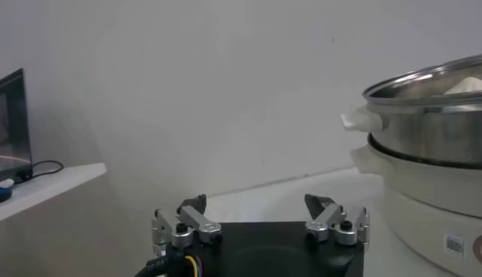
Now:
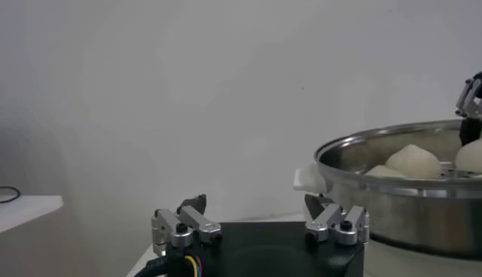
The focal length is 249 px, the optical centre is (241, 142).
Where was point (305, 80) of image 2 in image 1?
[336, 30]
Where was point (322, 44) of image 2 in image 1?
out of view
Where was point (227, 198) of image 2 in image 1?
[260, 161]
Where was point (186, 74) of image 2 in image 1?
[209, 36]
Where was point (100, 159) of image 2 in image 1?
[130, 133]
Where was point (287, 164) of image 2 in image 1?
[320, 122]
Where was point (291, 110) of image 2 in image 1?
[323, 63]
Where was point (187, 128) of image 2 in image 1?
[215, 92]
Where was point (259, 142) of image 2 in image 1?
[290, 101]
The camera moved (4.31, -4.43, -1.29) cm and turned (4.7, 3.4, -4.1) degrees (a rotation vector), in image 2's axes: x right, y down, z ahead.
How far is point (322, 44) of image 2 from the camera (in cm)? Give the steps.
Match in image 1: out of view, so can't triangulate
Estimated depth ≈ 60.3 cm
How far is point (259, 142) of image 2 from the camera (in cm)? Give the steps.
Match in image 1: (290, 101)
Lens distortion: small
Without the rotation = (290, 101) rotated by (-4.7, -3.4, 4.1) degrees = (276, 125)
Parallax in x = 276 − 259 = 17 px
Pixels from centre = 276 − 241 = 35 px
Depth = (focal length × move right − pixels from centre × move ahead) / parallax = (249 × 4.31 − 35 × (-1.29)) / 17 = (1073.19 − (-45.15)) / 17 = 1118.34 / 17 = 65.8 cm
